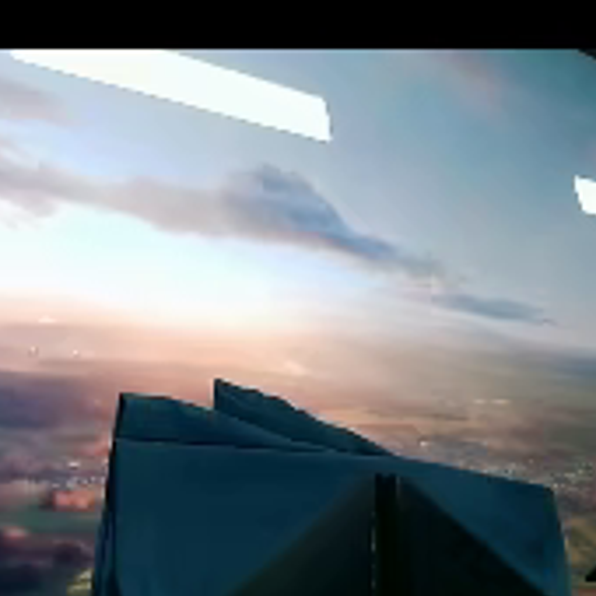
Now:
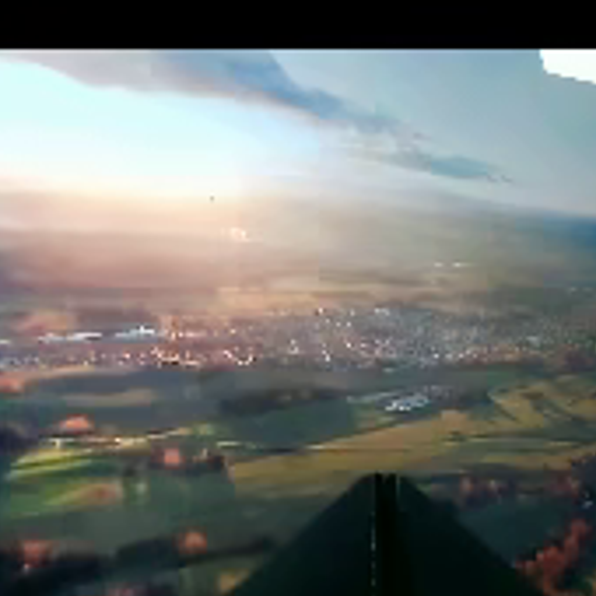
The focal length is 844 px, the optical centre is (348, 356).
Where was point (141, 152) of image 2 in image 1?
[207, 291]
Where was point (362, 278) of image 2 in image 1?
[407, 412]
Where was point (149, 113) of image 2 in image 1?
[215, 256]
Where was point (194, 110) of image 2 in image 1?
[256, 253]
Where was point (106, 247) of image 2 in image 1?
[171, 377]
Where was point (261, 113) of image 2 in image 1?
[317, 257]
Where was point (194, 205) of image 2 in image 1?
[253, 339]
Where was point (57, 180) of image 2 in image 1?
[131, 315]
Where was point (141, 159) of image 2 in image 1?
[207, 297]
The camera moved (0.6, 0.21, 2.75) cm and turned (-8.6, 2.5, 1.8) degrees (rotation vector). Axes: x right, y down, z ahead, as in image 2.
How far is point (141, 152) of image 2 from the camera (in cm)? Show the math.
Same point in image 1: (207, 291)
Lens distortion: small
Without the rotation = (207, 291) rotated by (8.6, -2.5, -1.8) degrees = (161, 165)
Disparity in x = 161 - 141 = 20 px
Pixels from centre = 161 - 348 = -187 px
Depth = (focal length * move right - pixels from centre * move ahead) / disparity = (844 * 0.6 - (-187) * 2.75) / 20 = (506.4 - (-514.25)) / 20 = 1020.65 / 20 = 51.0 cm
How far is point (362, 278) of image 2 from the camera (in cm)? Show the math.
Same point in image 1: (407, 412)
Lens distortion: small
Without the rotation = (407, 412) rotated by (8.6, -2.5, -1.8) degrees = (370, 284)
Disparity in x = 370 - 362 = 8 px, too small to triangulate
Estimated depth ~ 59.0 cm
